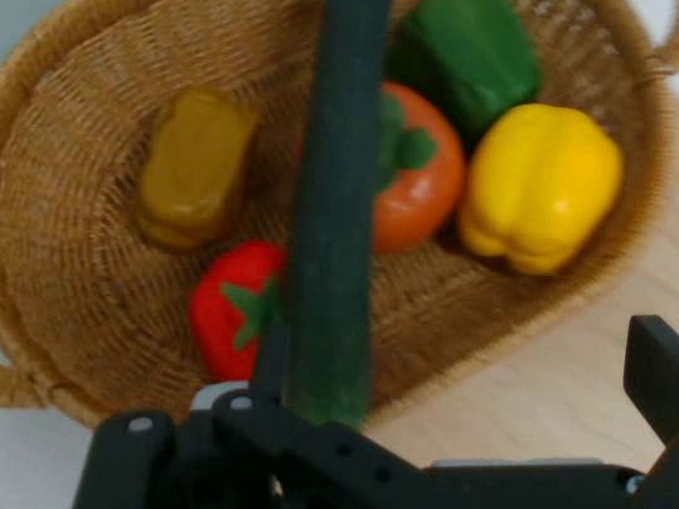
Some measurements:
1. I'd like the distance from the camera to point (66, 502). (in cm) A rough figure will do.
About 38 centimeters from the camera.
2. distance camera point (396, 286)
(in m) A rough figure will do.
Maybe 0.43 meters.
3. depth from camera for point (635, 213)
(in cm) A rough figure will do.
I'd say 38 centimeters.
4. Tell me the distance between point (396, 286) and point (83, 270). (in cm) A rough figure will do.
That's roughly 17 centimeters.
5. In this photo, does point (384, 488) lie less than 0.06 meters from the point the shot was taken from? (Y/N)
N
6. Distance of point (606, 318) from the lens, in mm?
Approximately 435 millimeters.
